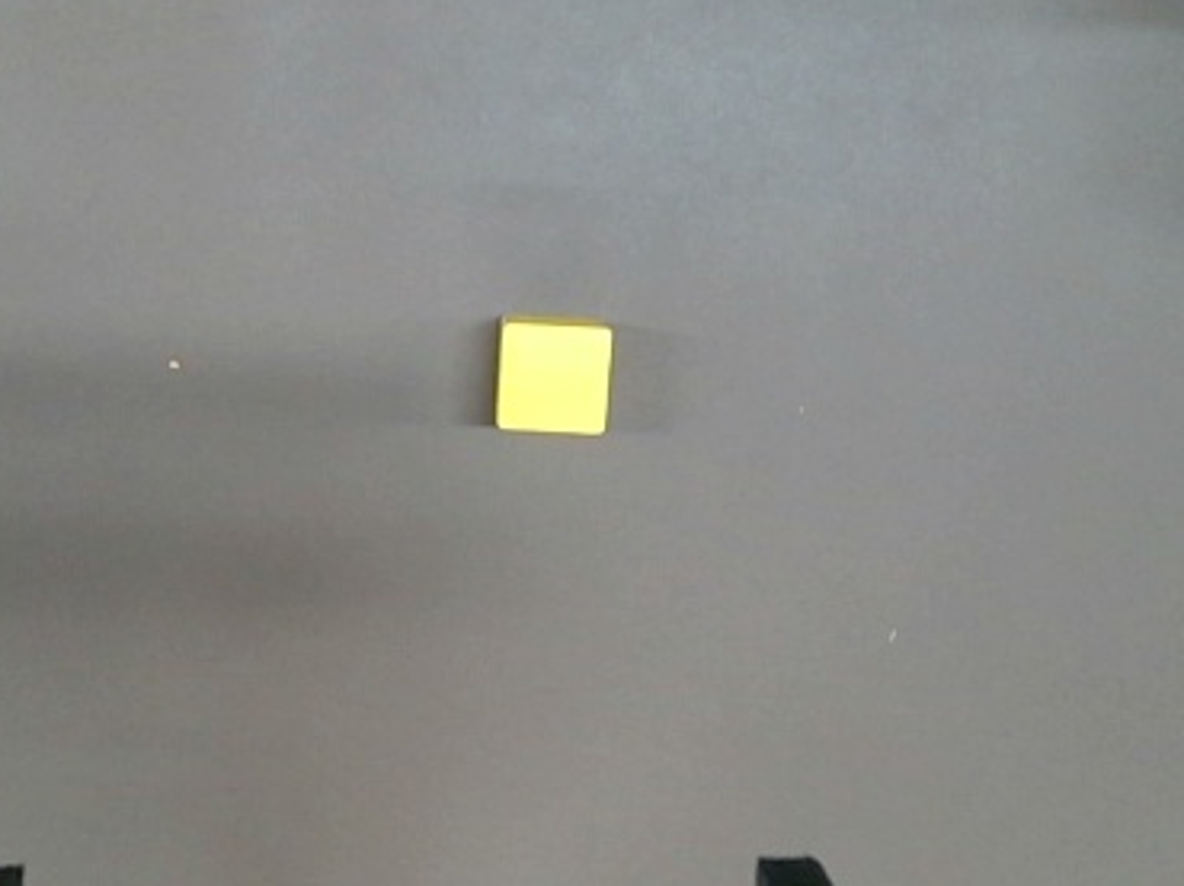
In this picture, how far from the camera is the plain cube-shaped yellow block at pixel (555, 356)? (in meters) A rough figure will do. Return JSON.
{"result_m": 0.56}
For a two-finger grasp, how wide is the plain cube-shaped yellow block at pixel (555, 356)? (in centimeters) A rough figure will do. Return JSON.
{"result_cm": 5}
